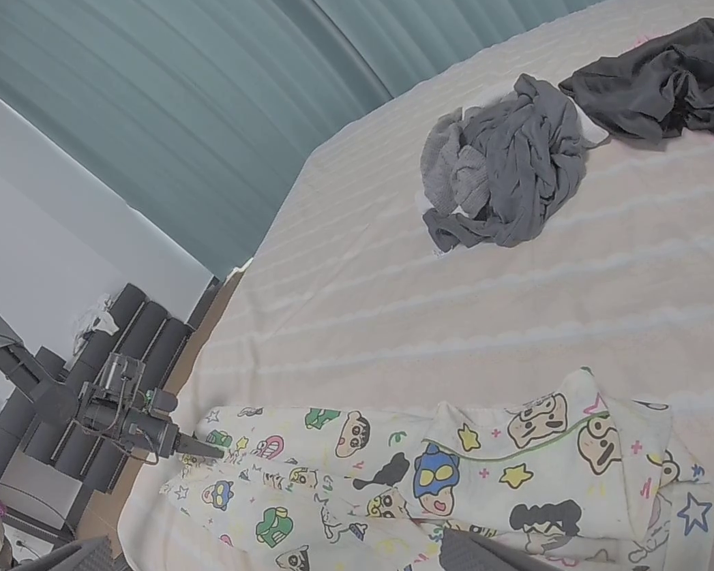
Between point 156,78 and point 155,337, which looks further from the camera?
point 155,337

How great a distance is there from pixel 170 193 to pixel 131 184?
0.28 m

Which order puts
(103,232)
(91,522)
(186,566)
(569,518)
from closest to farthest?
1. (569,518)
2. (186,566)
3. (91,522)
4. (103,232)

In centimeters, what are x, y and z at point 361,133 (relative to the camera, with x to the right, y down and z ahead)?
(2.8, -50.9, 118.9)

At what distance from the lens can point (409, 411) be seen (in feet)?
1.14

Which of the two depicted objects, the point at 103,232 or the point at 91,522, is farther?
the point at 103,232

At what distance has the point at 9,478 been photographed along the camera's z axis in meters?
1.12

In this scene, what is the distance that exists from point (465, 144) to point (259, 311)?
48.9 centimetres

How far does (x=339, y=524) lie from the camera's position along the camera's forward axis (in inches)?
10.63

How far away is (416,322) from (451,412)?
16.9cm

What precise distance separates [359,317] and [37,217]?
7.084ft

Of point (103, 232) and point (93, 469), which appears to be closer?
point (93, 469)

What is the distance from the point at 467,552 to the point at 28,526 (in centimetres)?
229.0

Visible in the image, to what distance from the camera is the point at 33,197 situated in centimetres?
153.7

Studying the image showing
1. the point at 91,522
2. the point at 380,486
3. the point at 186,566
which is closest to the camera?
the point at 380,486

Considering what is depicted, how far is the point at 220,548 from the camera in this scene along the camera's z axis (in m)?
0.32

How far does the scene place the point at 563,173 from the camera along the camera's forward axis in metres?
0.42

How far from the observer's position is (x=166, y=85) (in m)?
1.54

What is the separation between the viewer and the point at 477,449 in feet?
0.84

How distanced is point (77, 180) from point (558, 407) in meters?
2.56

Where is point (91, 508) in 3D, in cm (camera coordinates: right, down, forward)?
(-156.5, 131.2, 143.6)

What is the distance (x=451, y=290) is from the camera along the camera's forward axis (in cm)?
43.6

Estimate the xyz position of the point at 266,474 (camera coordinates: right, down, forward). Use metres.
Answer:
(-0.093, 0.208, 0.343)
